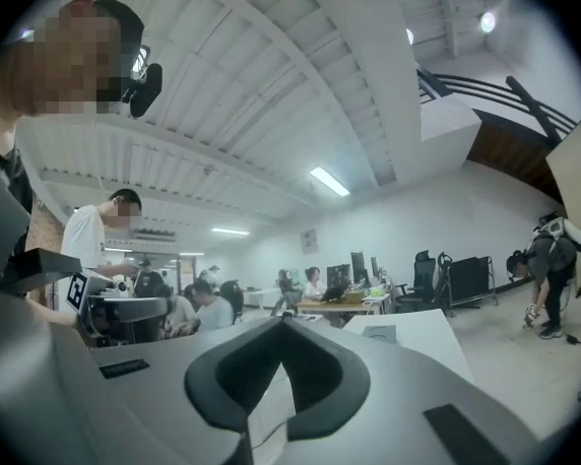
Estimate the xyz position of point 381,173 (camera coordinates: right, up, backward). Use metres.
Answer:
(2.384, 1.562, -3.607)

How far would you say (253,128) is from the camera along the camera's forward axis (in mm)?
2060

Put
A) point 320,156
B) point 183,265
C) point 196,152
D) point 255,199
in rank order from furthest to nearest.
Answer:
point 183,265
point 255,199
point 320,156
point 196,152

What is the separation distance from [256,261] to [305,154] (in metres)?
4.40

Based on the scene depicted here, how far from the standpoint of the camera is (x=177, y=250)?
5523 millimetres

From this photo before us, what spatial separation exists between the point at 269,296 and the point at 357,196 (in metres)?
4.20

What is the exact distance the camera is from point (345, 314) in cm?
238.3

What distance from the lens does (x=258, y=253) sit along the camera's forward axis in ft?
19.41

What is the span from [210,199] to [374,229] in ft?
14.41

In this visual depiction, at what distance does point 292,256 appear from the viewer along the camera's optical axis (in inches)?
197.85

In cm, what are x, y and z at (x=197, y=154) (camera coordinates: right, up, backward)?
(-145.4, 125.7, -205.4)

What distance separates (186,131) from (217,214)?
10.512 ft

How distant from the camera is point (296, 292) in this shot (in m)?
2.87

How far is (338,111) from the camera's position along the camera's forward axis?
171.5 centimetres

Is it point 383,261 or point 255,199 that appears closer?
point 383,261

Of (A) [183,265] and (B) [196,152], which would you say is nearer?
(B) [196,152]

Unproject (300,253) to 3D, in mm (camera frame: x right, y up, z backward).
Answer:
(311, -667, -4870)

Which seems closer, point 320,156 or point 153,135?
point 153,135

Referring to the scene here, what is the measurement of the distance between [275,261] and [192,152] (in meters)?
4.21

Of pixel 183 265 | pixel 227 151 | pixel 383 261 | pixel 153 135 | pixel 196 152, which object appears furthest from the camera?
pixel 183 265

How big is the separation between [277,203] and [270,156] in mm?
1990

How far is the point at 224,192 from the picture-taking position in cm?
358.9

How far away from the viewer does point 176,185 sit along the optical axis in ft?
9.40
